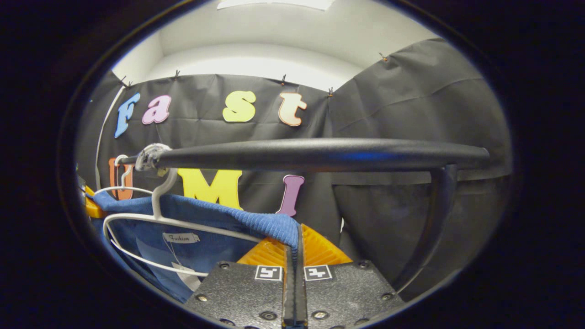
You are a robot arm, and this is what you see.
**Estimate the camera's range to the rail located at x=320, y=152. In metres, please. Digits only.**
0.062

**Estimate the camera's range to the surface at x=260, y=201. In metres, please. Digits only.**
0.729

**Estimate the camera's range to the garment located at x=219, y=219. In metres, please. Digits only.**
0.134

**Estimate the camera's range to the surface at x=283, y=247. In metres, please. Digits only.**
0.103

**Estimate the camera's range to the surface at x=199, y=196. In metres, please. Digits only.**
0.647

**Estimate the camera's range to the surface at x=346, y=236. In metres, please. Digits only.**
0.680

